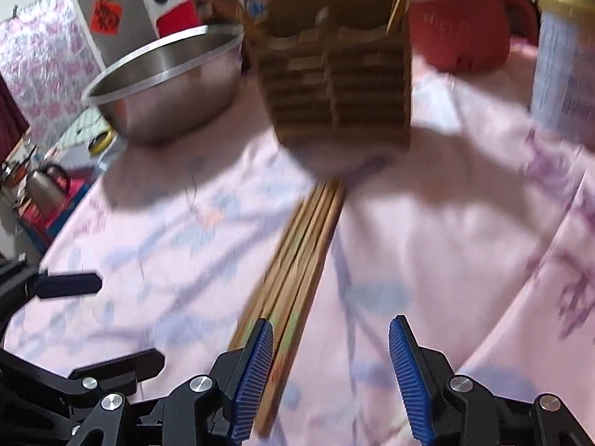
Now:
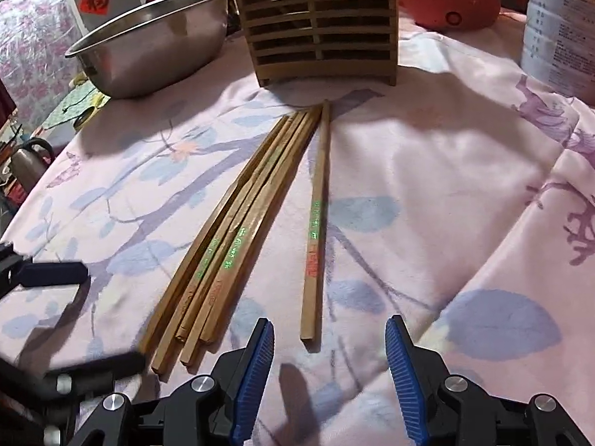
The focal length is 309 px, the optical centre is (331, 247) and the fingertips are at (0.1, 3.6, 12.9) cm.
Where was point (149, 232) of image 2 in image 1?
[186, 305]
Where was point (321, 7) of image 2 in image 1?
[337, 73]
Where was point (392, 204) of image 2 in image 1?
[405, 290]
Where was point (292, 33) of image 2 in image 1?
[310, 99]
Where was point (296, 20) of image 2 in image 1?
[313, 85]
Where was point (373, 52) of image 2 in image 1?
[387, 121]
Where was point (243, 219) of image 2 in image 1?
[275, 301]
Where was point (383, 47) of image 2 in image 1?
[397, 115]
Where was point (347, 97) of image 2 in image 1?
[363, 167]
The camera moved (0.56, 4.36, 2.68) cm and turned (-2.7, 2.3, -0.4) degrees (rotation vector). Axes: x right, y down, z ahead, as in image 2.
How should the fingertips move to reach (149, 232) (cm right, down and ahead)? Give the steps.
Same point in image 1: (186, 305)
Lens distortion: too large to triangulate
Estimated depth ≈ 18.5 cm
Right of the camera ≈ -12.5 cm
Down from the camera ≈ -1.0 cm
From the fingertips = (right, down, depth) - fingertips = (-12.5, -1.0, 18.5) - (0.1, 3.6, 12.9) = (-12.6, -4.6, 5.6) cm
If I closed now, would that point be between the fingertips? no
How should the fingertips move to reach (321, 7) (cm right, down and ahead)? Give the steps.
Same point in image 1: (337, 73)
Lens distortion: too large to triangulate
Estimated depth ≈ 20.6 cm
Right of the camera ≈ -0.9 cm
Down from the camera ≈ -20.5 cm
From the fingertips = (right, down, depth) - fingertips = (-0.9, -20.5, 20.6) - (0.1, 3.6, 12.9) = (-1.0, -24.1, 7.7) cm
If I closed now, would that point be between the fingertips? no
